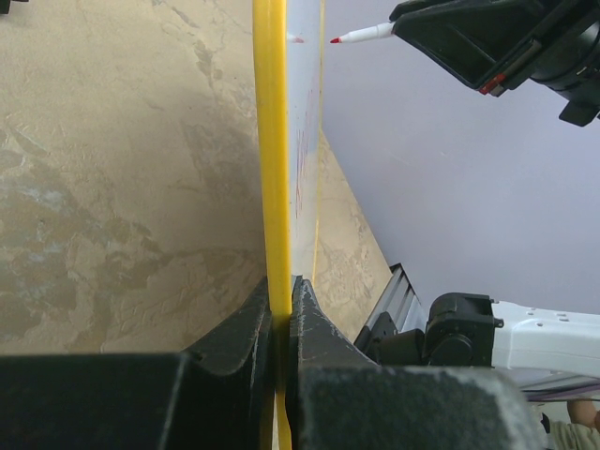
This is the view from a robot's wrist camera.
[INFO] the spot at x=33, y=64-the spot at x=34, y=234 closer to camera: spot at x=34, y=234
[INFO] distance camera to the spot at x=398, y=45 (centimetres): 64.0
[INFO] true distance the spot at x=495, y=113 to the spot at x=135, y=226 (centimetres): 59.5
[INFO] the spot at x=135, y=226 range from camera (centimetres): 25.5
